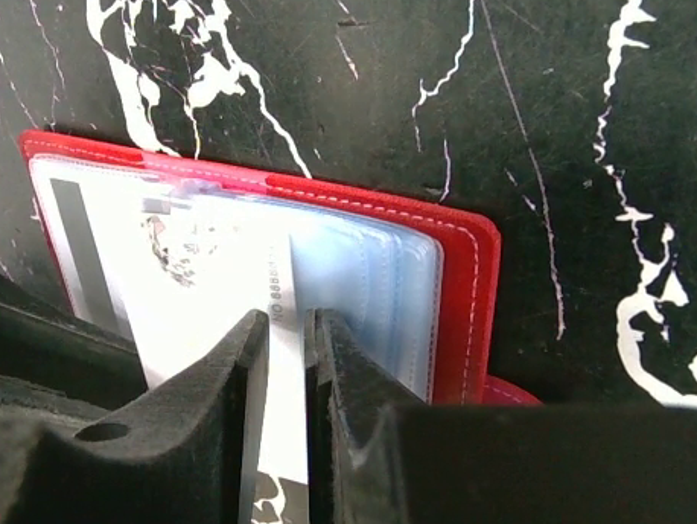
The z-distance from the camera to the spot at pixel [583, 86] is 10.2 cm.
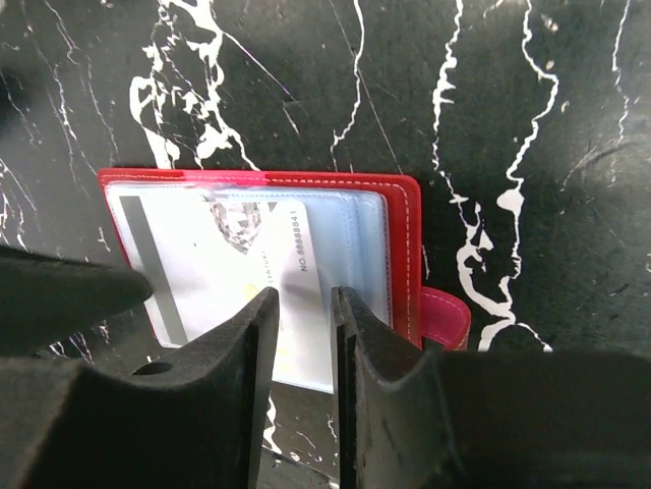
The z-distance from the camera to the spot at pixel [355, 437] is 7.8 cm.
